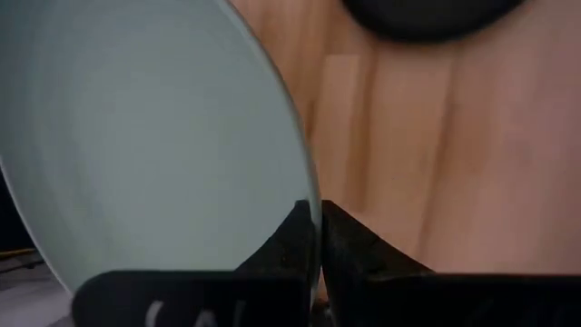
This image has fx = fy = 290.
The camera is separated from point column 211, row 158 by 13.8cm.
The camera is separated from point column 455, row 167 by 28.4cm.
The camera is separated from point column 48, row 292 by 219.6cm.
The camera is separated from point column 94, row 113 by 16.0cm.
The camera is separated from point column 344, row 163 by 33.7cm.
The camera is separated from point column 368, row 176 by 32.6cm.
